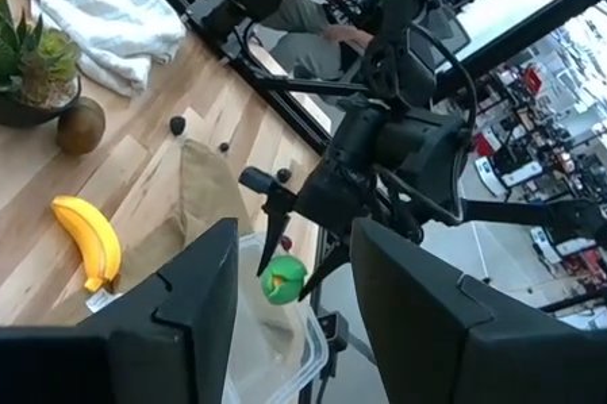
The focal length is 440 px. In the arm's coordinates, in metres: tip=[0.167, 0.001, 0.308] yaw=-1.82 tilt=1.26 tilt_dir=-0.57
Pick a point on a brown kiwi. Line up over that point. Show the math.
Brown kiwi: pixel (84, 119)
Where the gripper would land: left of the picture
Offset right in the picture ≈ 0.001 m
Offset up in the picture ≈ 0.295 m
Picture right, in the arm's axes = (cos(yaw), sin(yaw)) = (cos(-1.82), sin(-1.82)) = (-0.247, -0.969)
Picture up, in the arm's axes = (-sin(yaw), cos(yaw)) = (0.969, -0.247)
Move = offset right × picture right + offset up × picture up = 0.001 × (-0.247, -0.969) + 0.295 × (0.969, -0.247) = (0.286, -0.074) m
Goal = tip + move = (0.167, 0.001) + (0.286, -0.074) = (0.453, -0.073) m
Distance to move = √(0.286² + (-0.074)²) = 0.295 m
Lined up before moving (within 0.02 m)? 0.295 ≥ 0.02, so no
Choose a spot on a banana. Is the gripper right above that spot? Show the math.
Banana: pixel (80, 216)
Where the gripper would land: left of the picture
Offset right in the picture ≈ 0.038 m
Offset up in the picture ≈ 0.198 m
Picture right, in the arm's axes = (cos(yaw), sin(yaw)) = (cos(-1.82), sin(-1.82)) = (-0.247, -0.969)
Picture up, in the arm's axes = (-sin(yaw), cos(yaw)) = (0.969, -0.247)
Move = offset right × picture right + offset up × picture up = 0.038 × (-0.247, -0.969) + 0.198 × (0.969, -0.247) = (0.182, -0.086) m
Goal = tip + move = (0.167, 0.001) + (0.182, -0.086) = (0.349, -0.085) m
Distance to move = √(0.182² + (-0.086)²) = 0.201 m
Lined up (within 0.02 m)? 0.201 ≥ 0.02, so no
